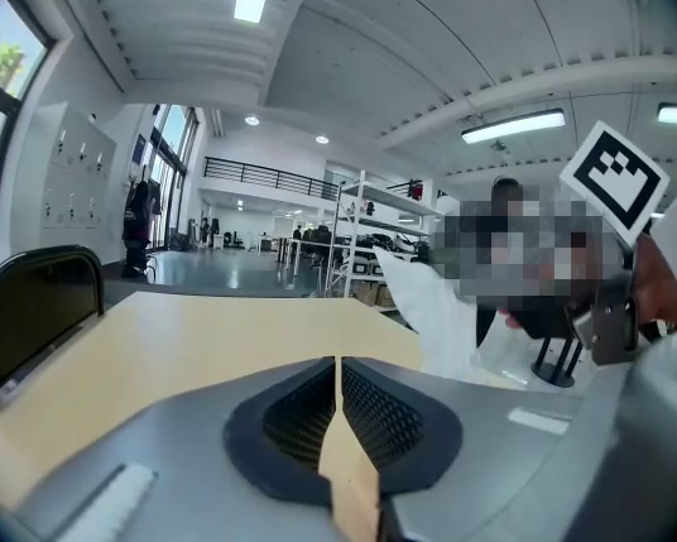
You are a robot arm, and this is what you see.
Q1. Which one is closer to the lens, point (212, 147) or point (342, 348), in this image?
A. point (212, 147)
B. point (342, 348)
A1. B.

Q2. How far is point (342, 348) to point (185, 193)?
A. 18.9 feet
B. 38.1 feet
A2. A.

Q3. How much further from the camera does point (326, 125) appear to be than point (428, 125)?
A. 1.2 feet
B. 0.5 feet
C. 0.8 feet
D. 1.9 feet
A3. A.

Q4. point (185, 193) or point (407, 202) nearer to camera
A. point (407, 202)
B. point (185, 193)
A4. A.

Q5. At what distance from the camera does point (403, 297) appear?
A. 1.2 feet
B. 2.2 feet
C. 0.4 feet
D. 0.7 feet
A5. D.

Q6. Can you measure point (403, 297) to point (326, 125)?
A. 9.6 feet
B. 2.5 feet
C. 3.9 feet
D. 6.1 feet
A6. A.

